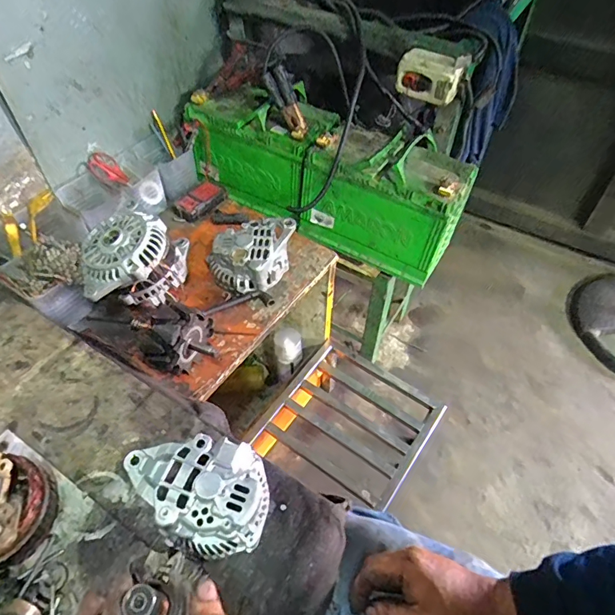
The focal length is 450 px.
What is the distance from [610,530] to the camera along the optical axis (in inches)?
39.98

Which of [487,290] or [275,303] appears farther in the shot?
[487,290]

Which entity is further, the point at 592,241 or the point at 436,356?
the point at 592,241

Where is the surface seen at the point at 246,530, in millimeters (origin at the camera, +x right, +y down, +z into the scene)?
(-64, 233, 470)

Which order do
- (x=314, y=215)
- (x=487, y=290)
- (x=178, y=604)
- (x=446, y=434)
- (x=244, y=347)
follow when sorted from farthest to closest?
1. (x=487, y=290)
2. (x=446, y=434)
3. (x=314, y=215)
4. (x=244, y=347)
5. (x=178, y=604)

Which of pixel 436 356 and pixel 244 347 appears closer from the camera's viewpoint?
pixel 244 347

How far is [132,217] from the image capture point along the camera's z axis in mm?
713

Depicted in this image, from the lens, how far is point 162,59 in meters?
0.92

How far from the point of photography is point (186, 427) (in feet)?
1.86

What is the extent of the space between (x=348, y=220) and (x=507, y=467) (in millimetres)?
719

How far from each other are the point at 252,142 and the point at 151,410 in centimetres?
58.4

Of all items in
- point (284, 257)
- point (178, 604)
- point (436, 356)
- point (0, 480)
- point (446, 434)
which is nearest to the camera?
point (178, 604)

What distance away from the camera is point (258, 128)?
89.7 cm

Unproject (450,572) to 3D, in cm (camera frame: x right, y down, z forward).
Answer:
(13.5, 25.2, 42.5)

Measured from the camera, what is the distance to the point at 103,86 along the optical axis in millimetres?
829

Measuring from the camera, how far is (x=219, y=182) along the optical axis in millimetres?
1052

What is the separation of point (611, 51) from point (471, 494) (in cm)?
114.3

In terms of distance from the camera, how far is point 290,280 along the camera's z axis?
83.2 cm

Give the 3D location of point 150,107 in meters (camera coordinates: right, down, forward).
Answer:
(-0.328, -0.418, 0.937)

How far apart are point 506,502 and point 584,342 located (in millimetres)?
573

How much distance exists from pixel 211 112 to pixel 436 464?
3.195 feet

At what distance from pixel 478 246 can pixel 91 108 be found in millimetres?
1232

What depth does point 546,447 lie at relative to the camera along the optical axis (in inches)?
44.60
